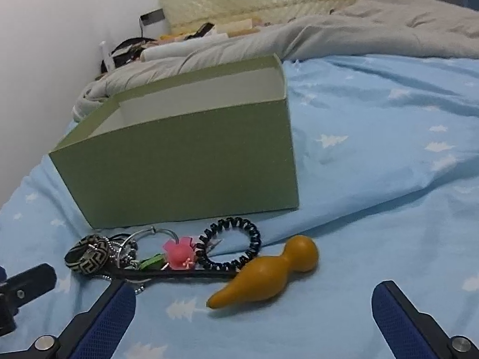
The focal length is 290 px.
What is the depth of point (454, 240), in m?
0.19
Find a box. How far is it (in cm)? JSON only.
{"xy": [200, 144], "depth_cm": 23.0}
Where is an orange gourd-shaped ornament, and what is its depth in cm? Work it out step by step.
Location: (262, 279)
Edges: (209, 308), (316, 248)
Size in pixels = √((316 - 209)² + (308 - 248)²) = 123 px
Actual size ≈ 8.4 cm
Distance = focal length · actual size / size in pixels = 290 · 8.4 / 123 = 19.8 cm
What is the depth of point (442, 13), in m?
0.71
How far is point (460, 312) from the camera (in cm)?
14.3
